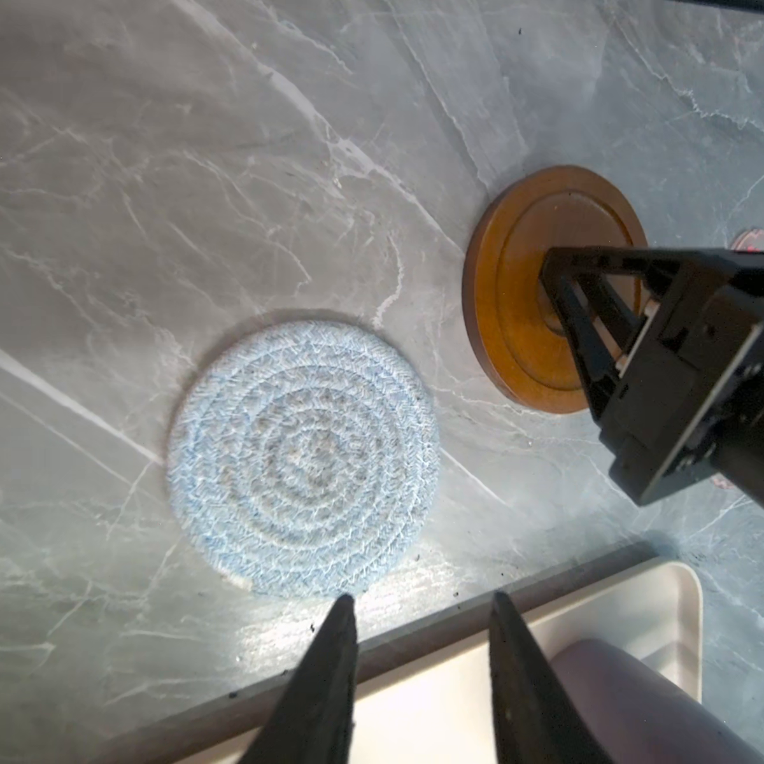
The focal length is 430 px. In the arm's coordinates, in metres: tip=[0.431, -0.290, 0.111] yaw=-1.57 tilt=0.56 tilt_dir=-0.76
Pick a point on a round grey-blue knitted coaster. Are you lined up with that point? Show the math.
Round grey-blue knitted coaster: at (303, 456)
Spot straight below the gripper: (333, 494)
Gap right in the image ≈ -0.011 m
Gap up in the image ≈ 0.016 m
Image right, in the arm's axes = (cos(yaw), sin(yaw)) = (cos(-1.57), sin(-1.57)) = (0.001, -1.000)
Image up, in the arm's axes = (-sin(yaw), cos(yaw)) = (1.000, 0.001)
Move = gap right × image right + gap up × image up = -0.011 × (0.001, -1.000) + 0.016 × (1.000, 0.001) = (0.016, 0.011) m
Target = tip + move = (0.431, -0.290) + (0.016, 0.011) = (0.447, -0.279) m
Distance to move = √(0.016² + 0.011²) = 0.019 m
Lined up (within 0.02 m)? 0.019 < 0.02, so yes
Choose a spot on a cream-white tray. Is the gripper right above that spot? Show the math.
Cream-white tray: at (621, 596)
Spot straight below the gripper: (333, 494)
Gap right in the image ≈ 0.168 m
Gap up in the image ≈ -0.081 m
Image right, in the arm's axes = (cos(yaw), sin(yaw)) = (cos(-1.57), sin(-1.57)) = (0.001, -1.000)
Image up, in the arm's axes = (-sin(yaw), cos(yaw)) = (1.000, 0.001)
Move = gap right × image right + gap up × image up = 0.168 × (0.001, -1.000) + (-0.081) × (1.000, 0.001) = (-0.081, -0.168) m
Target = tip + move = (0.431, -0.290) + (-0.081, -0.168) = (0.350, -0.458) m
Distance to move = √((-0.081)² + (-0.168)²) = 0.187 m
Lined up (within 0.02 m)? 0.187 ≥ 0.02, so no
